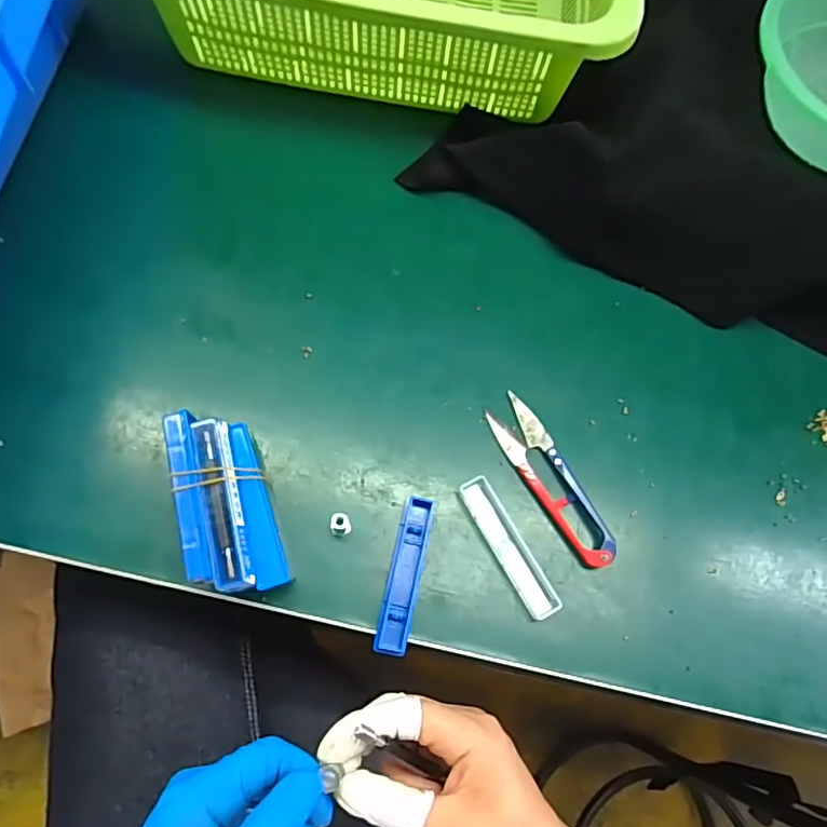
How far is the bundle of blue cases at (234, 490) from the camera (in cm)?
33.5
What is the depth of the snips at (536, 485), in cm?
37.7
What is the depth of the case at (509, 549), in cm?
36.6
